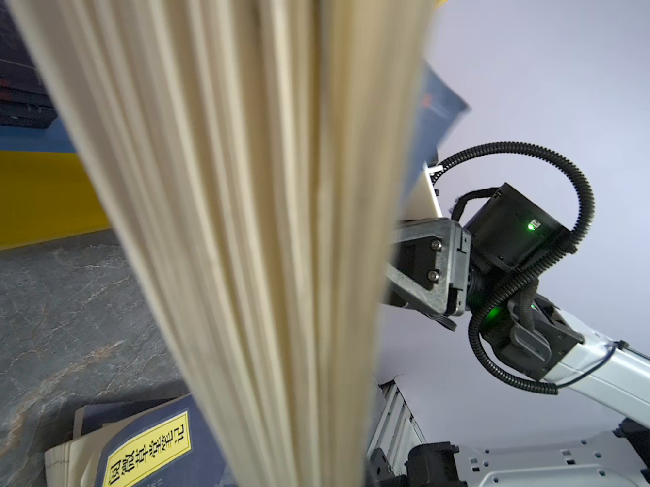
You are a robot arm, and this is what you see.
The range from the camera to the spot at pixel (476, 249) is 0.316 m.
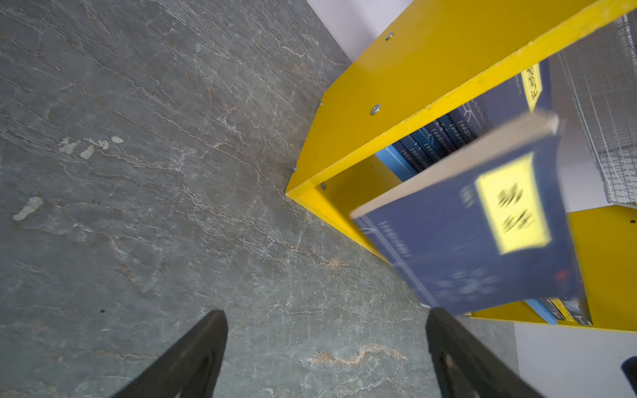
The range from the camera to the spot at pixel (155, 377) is 0.061 m.
